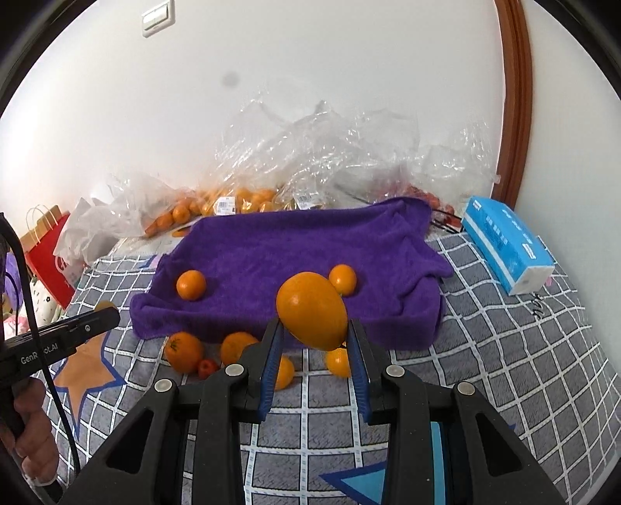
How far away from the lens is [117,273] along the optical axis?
0.340 meters

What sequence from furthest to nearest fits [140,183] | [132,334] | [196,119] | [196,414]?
1. [196,119]
2. [140,183]
3. [132,334]
4. [196,414]

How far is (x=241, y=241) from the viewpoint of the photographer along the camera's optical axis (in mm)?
370

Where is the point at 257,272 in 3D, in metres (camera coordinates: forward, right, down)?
(0.312, -0.077, 0.011)

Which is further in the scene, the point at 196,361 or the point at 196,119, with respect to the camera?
the point at 196,119

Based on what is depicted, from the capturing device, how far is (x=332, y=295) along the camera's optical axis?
112mm

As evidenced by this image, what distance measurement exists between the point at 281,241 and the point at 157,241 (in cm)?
27.0

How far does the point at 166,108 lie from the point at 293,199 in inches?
14.93

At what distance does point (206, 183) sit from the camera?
17.25 inches

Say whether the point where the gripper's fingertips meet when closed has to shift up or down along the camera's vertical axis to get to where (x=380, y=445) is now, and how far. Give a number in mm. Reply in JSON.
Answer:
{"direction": "down", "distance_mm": 109}

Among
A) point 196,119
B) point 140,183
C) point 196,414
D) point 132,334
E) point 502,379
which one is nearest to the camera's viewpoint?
point 196,414

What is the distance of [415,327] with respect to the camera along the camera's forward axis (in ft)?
0.661

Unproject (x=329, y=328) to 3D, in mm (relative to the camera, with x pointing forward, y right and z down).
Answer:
(105, 6, 28)

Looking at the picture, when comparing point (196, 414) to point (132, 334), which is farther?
point (132, 334)

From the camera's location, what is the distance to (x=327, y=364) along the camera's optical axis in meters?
0.196

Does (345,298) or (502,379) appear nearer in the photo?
(502,379)

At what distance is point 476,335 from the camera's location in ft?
0.662

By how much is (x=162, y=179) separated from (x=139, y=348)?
1.454 ft

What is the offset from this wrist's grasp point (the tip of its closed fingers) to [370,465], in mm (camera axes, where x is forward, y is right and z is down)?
(3, 42, 118)

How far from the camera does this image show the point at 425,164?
412mm

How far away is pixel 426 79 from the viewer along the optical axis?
0.339 m

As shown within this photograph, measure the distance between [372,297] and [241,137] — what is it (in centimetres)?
35.5

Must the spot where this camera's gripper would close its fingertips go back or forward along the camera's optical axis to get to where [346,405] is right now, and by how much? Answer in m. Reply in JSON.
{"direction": "forward", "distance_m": 0.050}

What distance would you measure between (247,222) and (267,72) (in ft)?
1.010

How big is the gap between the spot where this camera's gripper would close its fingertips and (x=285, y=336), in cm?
9.8

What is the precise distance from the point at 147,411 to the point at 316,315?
0.079 meters

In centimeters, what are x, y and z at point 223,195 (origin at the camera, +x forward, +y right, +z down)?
(43.8, -18.2, -13.8)
